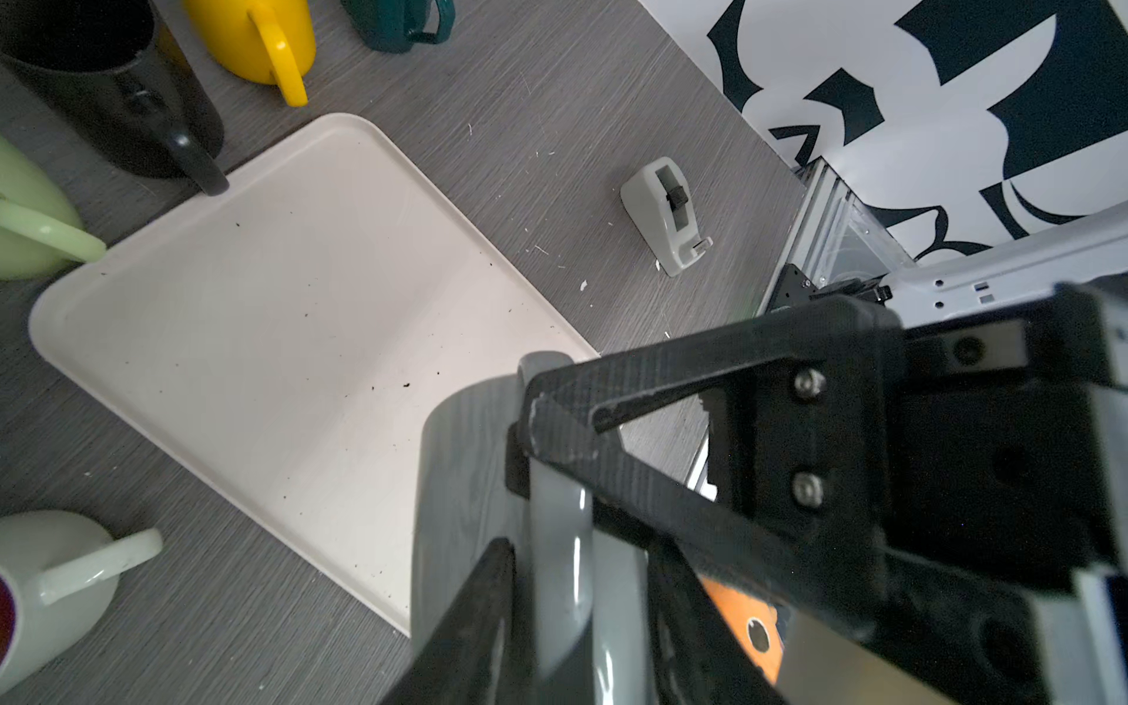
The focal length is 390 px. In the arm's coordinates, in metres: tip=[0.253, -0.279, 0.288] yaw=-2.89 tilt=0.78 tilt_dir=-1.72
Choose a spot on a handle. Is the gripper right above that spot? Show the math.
Handle: pixel (559, 550)
Spot straight below the gripper: (575, 564)
Error right in the picture ~ -0.008 m
Error up in the picture ~ 0.006 m
Picture right, in the arm's axes = (cos(yaw), sin(yaw)) = (cos(-2.89), sin(-2.89)) = (-0.969, -0.249)
Picture up, in the arm's axes = (-sin(yaw), cos(yaw)) = (0.249, -0.969)
Move = error right * picture right + error up * picture up = -0.008 * (-0.969, -0.249) + 0.006 * (0.249, -0.969) = (0.009, -0.004) m
Target = tip + move = (0.253, -0.279) + (0.009, -0.004) = (0.262, -0.283) m
Distance to move = sqrt(0.009**2 + (-0.004)**2) = 0.010 m
Lined up (within 0.02 m)? 0.010 < 0.02, so yes
